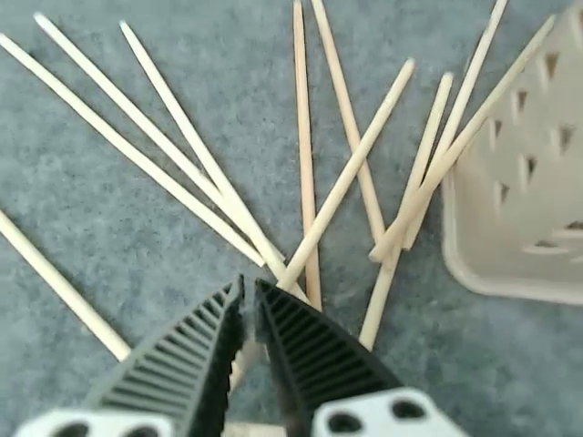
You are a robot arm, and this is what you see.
**Question:** Say how far the loose chopsticks located at x=305, y=156 is from the spot at pixel x=362, y=149. A rough figure will do. Answer in a sentence.
**Answer:** I'd say 28 mm.

**Question:** Is the distance from the camera to the spot at pixel x=390, y=337 smaller than the distance from the camera to the loose chopsticks located at x=305, y=156? Reply YES or NO.
**Answer:** YES.

**Question:** From the camera's viewpoint, is the spot at pixel x=198, y=90 closer in than the spot at pixel x=192, y=370? Reply YES or NO.
**Answer:** NO.

**Question:** How distant is the spot at pixel x=192, y=370 from the spot at pixel x=198, y=90? A rough figure will do. Answer in a sentence.
**Answer:** My estimate is 164 mm.

**Question:** Could you figure out which of the spot at pixel x=107, y=264 and the spot at pixel x=564, y=251 is farther away? Tell me briefly.
**Answer:** Farther: the spot at pixel x=107, y=264

**Question:** How far is the spot at pixel x=564, y=251 located from the spot at pixel x=107, y=264? A rough figure will do. Tell me briefly.
**Answer:** Around 172 mm, point to point.

**Question:** In this picture, how far from the camera is the spot at pixel x=41, y=257? A rough figure will do. Answer in a sentence.
**Answer:** It's about 174 mm away.

